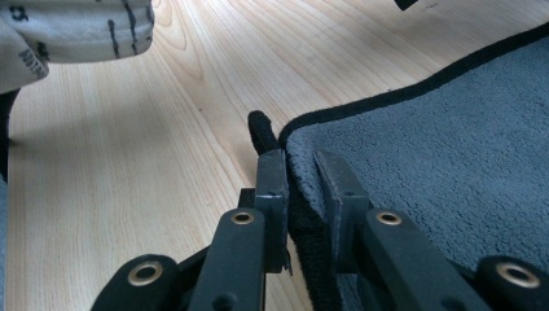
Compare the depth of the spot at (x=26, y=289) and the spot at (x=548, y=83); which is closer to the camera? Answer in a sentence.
The spot at (x=26, y=289) is in front.
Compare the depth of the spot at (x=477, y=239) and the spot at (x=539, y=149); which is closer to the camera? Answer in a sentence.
The spot at (x=477, y=239) is in front.
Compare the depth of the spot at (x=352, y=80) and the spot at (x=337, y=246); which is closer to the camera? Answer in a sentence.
The spot at (x=337, y=246) is in front.
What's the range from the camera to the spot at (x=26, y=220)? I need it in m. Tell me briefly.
Looks like 0.147 m.
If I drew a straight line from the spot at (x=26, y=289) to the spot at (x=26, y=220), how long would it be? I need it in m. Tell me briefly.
About 0.037 m.
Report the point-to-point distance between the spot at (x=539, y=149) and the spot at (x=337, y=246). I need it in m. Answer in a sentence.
The distance is about 0.115 m.
